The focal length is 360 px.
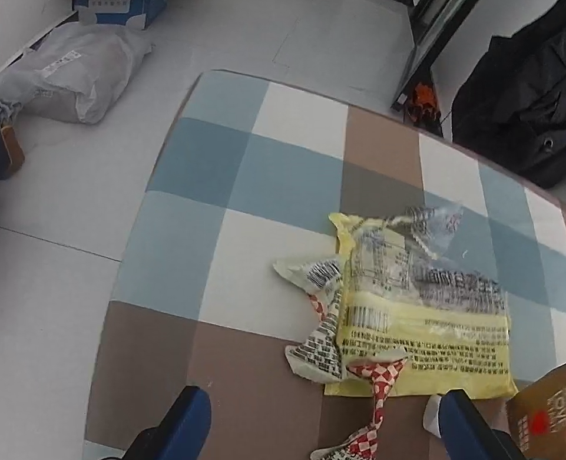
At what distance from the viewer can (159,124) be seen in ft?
2.635

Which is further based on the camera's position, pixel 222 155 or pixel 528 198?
pixel 528 198

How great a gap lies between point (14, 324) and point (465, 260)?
2.187 ft

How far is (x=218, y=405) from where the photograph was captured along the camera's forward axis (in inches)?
5.52

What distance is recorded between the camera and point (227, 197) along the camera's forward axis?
19.9 cm

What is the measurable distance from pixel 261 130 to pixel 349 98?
91.4 centimetres

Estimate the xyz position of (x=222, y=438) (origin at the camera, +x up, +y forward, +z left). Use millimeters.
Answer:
(-85, 133, 28)

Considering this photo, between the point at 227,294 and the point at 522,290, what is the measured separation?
0.213m

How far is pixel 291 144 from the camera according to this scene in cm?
23.5

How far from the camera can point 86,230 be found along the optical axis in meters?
0.619

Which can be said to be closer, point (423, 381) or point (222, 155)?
point (423, 381)

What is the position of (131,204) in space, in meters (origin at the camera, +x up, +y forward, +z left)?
(0.059, 0.672, 0.296)

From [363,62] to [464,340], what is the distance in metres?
1.273

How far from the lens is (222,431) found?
134 millimetres

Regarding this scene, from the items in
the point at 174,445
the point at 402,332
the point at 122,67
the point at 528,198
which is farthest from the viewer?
the point at 122,67

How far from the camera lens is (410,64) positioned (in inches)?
48.01

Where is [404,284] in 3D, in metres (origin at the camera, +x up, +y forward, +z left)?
(-0.029, 0.192, -0.067)

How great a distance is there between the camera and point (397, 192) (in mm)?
238

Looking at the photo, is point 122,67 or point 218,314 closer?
point 218,314

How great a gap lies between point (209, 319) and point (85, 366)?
0.473 m

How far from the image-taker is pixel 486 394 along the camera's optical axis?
0.166 meters

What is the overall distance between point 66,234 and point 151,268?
1.833ft

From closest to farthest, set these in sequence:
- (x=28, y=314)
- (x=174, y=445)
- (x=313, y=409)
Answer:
(x=174, y=445) < (x=313, y=409) < (x=28, y=314)
